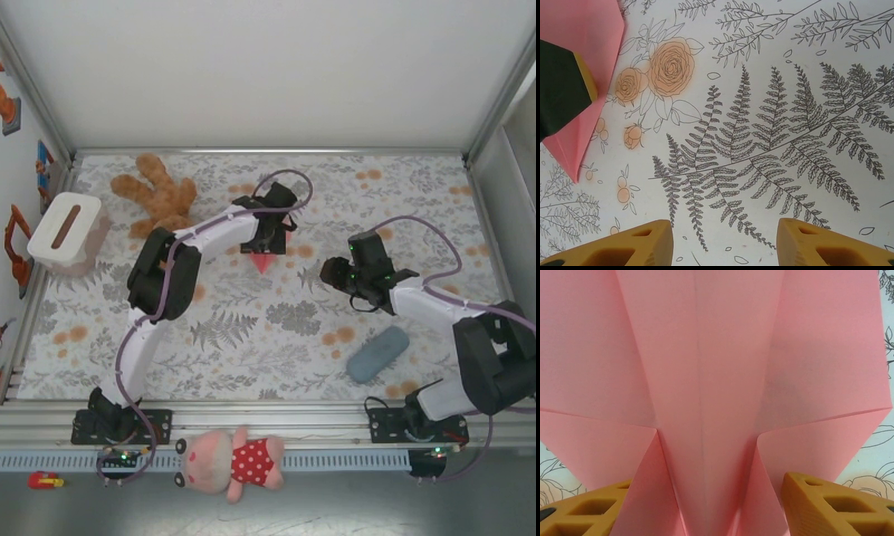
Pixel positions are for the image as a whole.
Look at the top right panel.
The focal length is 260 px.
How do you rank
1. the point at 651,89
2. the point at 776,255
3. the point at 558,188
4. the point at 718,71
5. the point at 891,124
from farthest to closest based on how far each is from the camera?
the point at 558,188, the point at 651,89, the point at 718,71, the point at 776,255, the point at 891,124

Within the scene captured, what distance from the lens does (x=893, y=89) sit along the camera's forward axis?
0.113m

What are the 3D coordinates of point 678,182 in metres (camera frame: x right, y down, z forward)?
(-0.025, 0.032, 0.168)

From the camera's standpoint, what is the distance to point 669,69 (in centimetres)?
17.8

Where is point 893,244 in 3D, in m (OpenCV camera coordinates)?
(0.077, 0.049, 0.109)

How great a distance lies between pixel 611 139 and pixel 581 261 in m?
0.149

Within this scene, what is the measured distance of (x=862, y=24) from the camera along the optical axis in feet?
0.397

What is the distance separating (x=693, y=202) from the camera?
0.161 metres

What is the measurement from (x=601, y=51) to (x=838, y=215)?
0.684 feet

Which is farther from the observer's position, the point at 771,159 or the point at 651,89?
the point at 651,89

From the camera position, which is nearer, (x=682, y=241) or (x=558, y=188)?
(x=682, y=241)

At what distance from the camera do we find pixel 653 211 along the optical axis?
177 mm

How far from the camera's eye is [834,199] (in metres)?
0.121

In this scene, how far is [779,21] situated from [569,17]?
0.616 ft

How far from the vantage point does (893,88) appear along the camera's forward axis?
4.45 inches

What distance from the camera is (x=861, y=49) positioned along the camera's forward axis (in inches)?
4.74

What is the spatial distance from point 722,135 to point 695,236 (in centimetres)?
6.5
